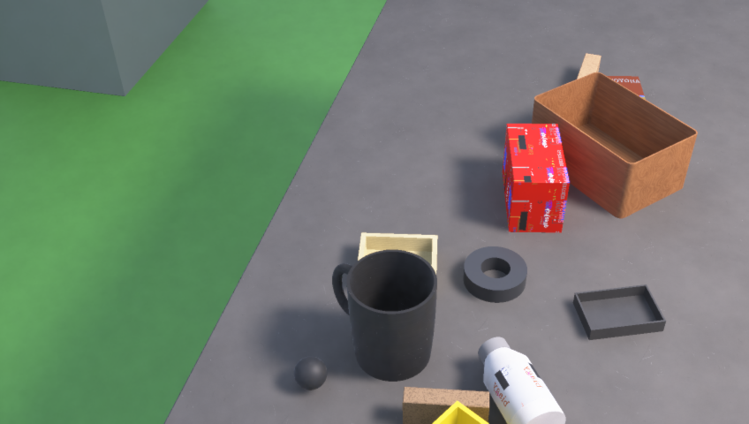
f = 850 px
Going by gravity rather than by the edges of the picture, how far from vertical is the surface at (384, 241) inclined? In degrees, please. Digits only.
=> 1
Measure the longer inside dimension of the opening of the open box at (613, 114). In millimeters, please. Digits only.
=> 166
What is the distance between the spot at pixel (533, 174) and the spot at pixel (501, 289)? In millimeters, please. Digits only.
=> 142
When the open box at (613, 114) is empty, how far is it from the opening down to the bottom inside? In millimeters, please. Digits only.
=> 79
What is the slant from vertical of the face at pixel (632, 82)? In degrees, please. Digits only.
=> 90
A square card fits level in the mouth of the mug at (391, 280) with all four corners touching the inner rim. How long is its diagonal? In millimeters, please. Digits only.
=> 78
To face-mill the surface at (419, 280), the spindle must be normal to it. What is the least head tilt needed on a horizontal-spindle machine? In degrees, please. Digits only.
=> 1
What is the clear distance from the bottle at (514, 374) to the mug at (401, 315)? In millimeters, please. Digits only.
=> 45
